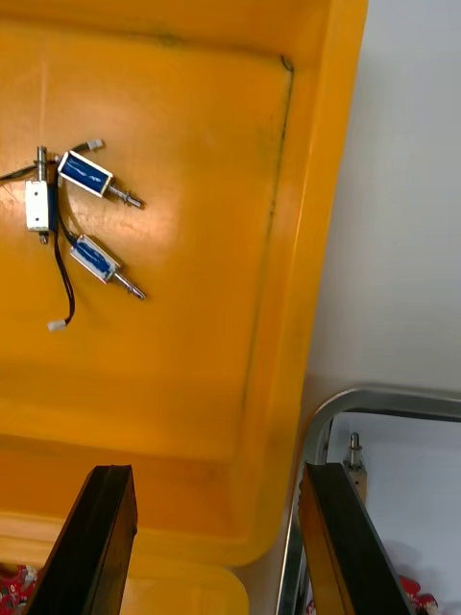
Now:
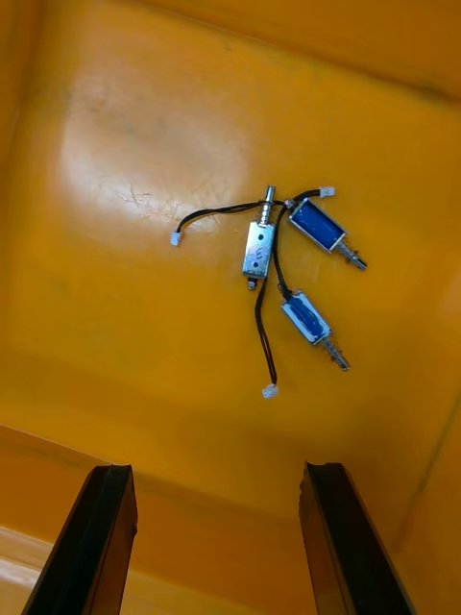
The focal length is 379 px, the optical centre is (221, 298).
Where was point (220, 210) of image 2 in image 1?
[7, 178]
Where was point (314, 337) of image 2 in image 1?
[104, 274]
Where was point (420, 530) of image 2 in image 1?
[245, 432]
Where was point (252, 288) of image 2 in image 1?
[44, 242]
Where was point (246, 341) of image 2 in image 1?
[58, 293]
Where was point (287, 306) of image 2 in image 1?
[75, 251]
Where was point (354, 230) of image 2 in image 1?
[129, 173]
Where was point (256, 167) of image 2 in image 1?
[31, 134]
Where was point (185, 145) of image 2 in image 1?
out of view
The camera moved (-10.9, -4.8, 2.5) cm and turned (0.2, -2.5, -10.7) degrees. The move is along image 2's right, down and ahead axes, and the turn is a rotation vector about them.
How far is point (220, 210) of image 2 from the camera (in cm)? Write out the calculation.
Same point in image 1: (7, 178)
Lens distortion: small
With the camera's turn undone = (7, 178) rotated by (-0.2, 2.5, 10.7) degrees = (53, 147)
Parallax in x = 53 - 220 = -167 px
Pixels from centre = 53 - 221 = -168 px
Depth = (focal length * move right - pixels from centre * move ahead) / parallax = (379 * (-10.9) - (-168) * 2.5) / (-167) = (-4131.1 - (-420)) / (-167) = -3711.1 / (-167) = 22.2 cm
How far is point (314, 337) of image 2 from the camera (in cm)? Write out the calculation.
Same point in image 1: (104, 274)
Lens distortion: small
With the camera's turn undone = (104, 274) rotated by (-0.2, 2.5, 10.7) degrees = (128, 256)
Parallax in x = 128 - 314 = -186 px
Pixels from centre = 128 - 221 = -93 px
Depth = (focal length * move right - pixels from centre * move ahead) / parallax = (379 * (-10.9) - (-93) * 2.5) / (-186) = (-4131.1 - (-232.5)) / (-186) = -3898.6 / (-186) = 21.0 cm
